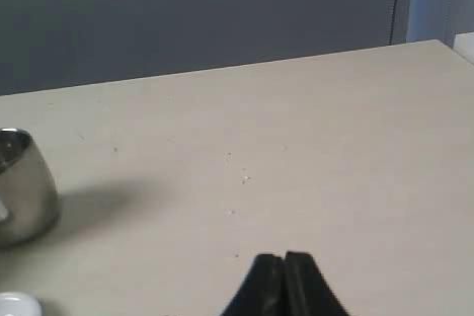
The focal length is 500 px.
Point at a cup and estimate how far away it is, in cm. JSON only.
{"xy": [4, 186], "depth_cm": 36.7}
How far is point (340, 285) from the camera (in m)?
0.34
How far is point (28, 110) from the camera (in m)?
0.57
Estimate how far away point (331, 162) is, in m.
0.46
